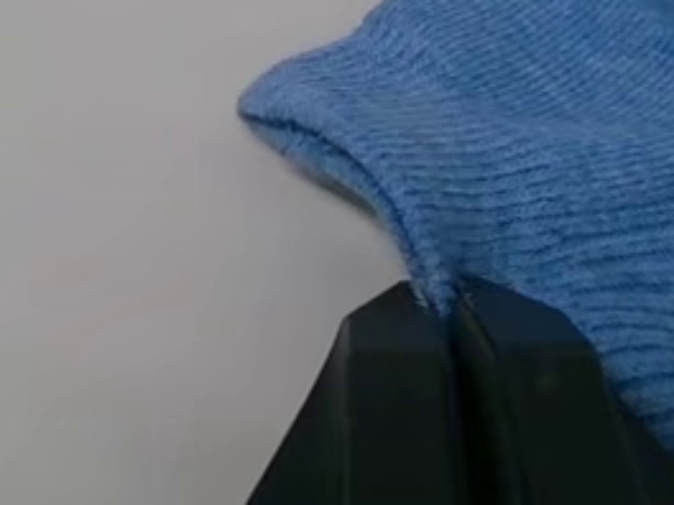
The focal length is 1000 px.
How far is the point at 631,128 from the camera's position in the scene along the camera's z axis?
0.361 feet

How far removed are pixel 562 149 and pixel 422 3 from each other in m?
0.028

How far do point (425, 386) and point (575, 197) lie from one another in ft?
0.130

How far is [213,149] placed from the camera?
11.8cm

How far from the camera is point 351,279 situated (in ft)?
0.351

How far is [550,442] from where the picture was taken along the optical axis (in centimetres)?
6.6

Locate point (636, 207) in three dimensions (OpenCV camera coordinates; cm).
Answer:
(3.1, -0.5, 10.4)

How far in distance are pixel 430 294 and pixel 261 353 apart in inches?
0.82

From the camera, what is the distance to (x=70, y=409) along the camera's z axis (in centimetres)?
10.4

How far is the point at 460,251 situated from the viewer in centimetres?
9.9

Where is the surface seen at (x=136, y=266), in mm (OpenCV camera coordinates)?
(-22, 2, 110)

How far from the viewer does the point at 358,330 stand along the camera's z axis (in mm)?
84

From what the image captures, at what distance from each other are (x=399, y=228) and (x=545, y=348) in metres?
0.027

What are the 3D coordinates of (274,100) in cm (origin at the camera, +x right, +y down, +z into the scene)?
(-0.7, -1.7, 11.5)

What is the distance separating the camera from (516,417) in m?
0.068

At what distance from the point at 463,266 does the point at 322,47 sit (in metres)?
0.038

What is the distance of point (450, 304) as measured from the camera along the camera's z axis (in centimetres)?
9.1
